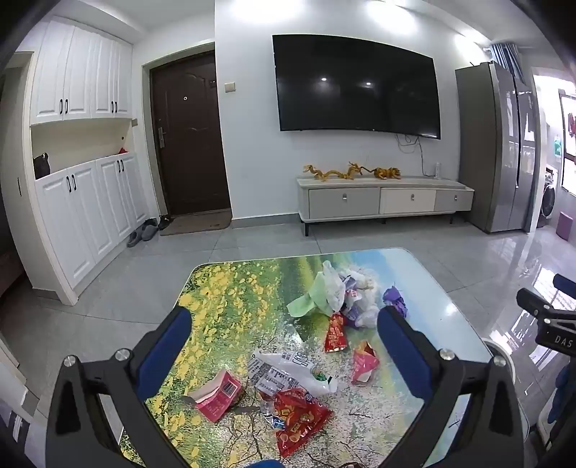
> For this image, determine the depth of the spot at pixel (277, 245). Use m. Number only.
1.64
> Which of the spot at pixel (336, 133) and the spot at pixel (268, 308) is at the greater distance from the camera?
spot at pixel (336, 133)
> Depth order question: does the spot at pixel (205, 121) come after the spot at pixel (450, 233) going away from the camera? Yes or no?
yes
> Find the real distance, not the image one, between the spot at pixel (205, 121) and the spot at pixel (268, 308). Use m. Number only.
2.39
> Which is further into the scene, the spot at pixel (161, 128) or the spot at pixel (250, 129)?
spot at pixel (161, 128)
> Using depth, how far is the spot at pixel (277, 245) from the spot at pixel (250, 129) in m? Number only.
0.98
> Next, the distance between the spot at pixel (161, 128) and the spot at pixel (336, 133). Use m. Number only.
1.98
